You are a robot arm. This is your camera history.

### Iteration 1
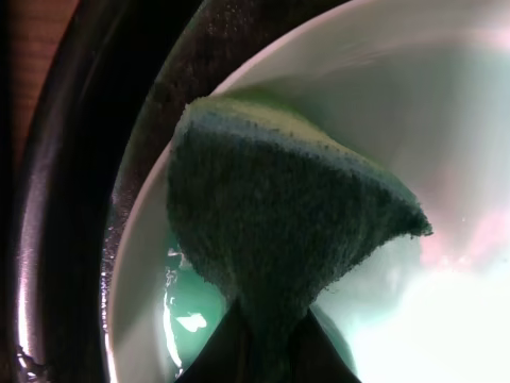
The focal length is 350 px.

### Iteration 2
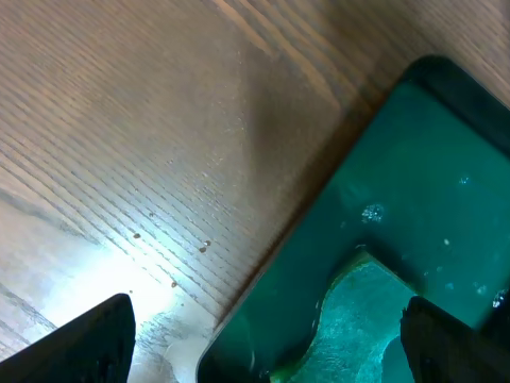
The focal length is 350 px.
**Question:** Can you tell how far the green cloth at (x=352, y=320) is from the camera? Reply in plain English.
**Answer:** The depth is 23.5 cm.


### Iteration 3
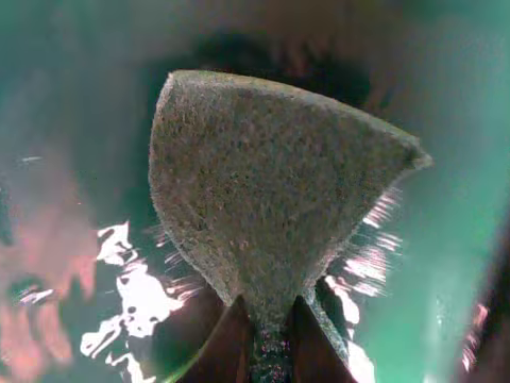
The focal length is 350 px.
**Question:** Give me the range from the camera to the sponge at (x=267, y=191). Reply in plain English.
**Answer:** Roughly 8.0 cm.

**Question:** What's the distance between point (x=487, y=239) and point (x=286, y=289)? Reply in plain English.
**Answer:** Approximately 7.8 cm.


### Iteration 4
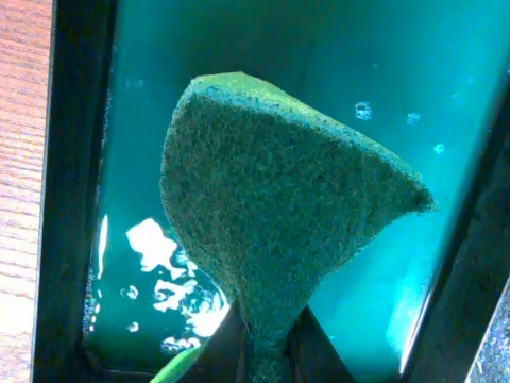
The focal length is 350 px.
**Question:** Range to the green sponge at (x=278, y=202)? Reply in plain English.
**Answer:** I'd say 7.4 cm.

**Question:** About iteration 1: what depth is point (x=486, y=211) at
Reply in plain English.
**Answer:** It's roughly 10.0 cm from the lens.

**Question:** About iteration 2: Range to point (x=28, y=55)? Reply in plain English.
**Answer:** Roughly 23.7 cm from the viewpoint.

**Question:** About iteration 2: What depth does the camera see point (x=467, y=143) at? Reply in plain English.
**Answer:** That's 25.9 cm.

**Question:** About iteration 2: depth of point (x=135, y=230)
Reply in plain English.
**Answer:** 24.8 cm or so.

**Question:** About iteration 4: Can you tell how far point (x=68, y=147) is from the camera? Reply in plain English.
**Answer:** The camera is 12.5 cm from point (x=68, y=147).

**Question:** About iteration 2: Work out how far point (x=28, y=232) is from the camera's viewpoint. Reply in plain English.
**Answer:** Around 24.3 cm.

